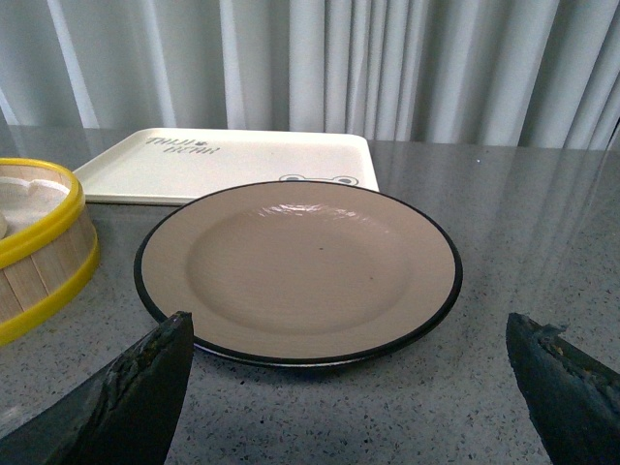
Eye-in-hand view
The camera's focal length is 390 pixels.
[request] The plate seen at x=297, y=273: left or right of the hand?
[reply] left
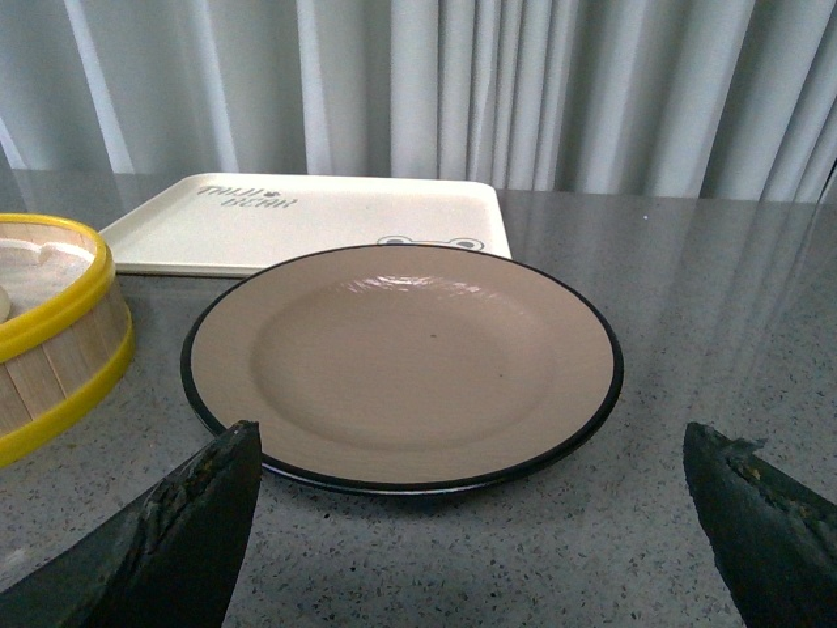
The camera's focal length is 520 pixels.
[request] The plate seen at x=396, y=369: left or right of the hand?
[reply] left
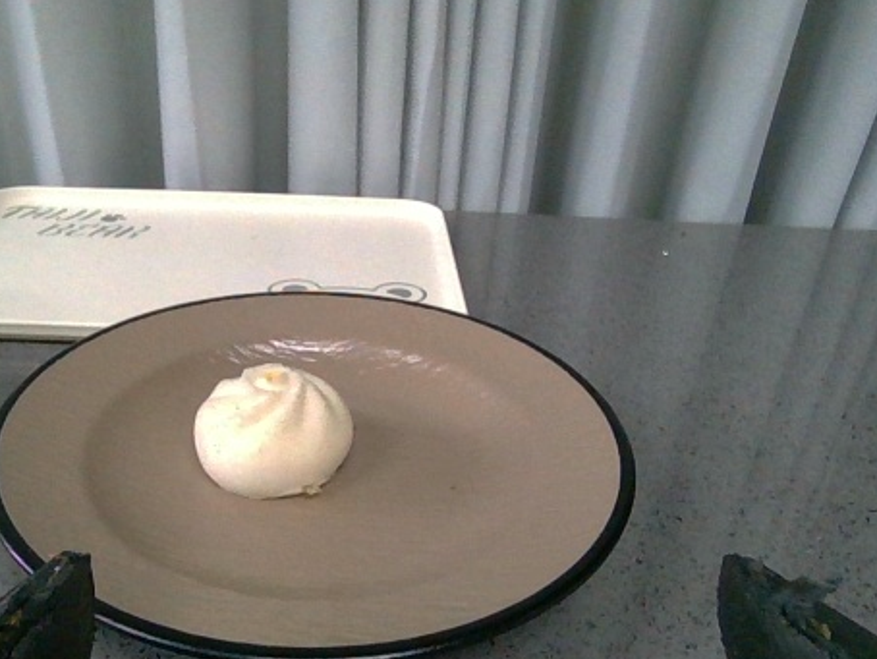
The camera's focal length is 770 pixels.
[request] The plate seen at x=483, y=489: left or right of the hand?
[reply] right
